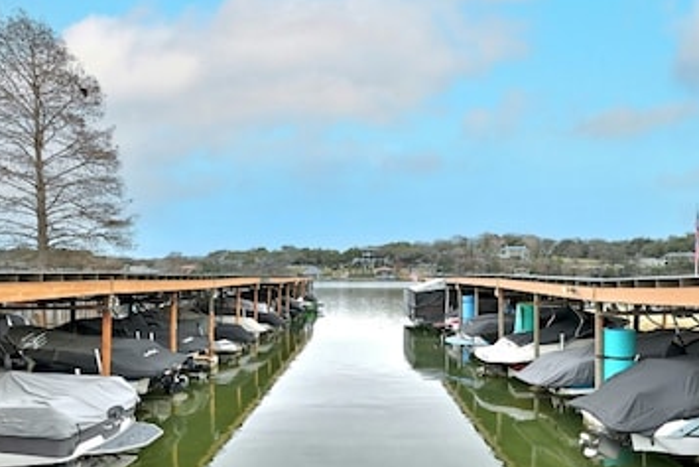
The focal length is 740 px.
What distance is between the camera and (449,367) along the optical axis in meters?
24.2

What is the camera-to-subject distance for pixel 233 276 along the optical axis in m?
30.4

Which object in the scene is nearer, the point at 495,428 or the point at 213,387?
the point at 495,428

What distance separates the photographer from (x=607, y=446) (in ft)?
36.9

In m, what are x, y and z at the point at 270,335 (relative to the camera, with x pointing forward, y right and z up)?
(35.57, -3.81, -5.01)

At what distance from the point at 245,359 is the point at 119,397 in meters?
15.4

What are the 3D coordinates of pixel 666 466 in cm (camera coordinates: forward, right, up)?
(1107, 492, -361)

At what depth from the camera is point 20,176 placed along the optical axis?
22.4m

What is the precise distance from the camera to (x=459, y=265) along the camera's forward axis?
6127 cm

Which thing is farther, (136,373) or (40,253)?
(40,253)

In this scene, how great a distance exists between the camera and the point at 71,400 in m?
10.0

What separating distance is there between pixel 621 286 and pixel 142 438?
882 cm

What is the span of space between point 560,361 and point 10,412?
1079cm

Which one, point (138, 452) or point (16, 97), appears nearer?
point (138, 452)

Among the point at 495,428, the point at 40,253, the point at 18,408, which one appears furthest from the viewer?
the point at 40,253

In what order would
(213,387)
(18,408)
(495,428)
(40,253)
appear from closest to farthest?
1. (18,408)
2. (495,428)
3. (213,387)
4. (40,253)

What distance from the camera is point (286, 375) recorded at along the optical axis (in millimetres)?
22152

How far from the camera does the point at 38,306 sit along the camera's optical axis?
13.0m

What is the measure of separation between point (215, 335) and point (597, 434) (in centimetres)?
1693

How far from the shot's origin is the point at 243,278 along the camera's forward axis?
3083 cm

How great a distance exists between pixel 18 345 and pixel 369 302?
59.5 m

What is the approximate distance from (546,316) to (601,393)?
12106 millimetres

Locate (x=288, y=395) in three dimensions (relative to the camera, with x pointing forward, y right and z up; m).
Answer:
(18.46, -1.54, -4.11)
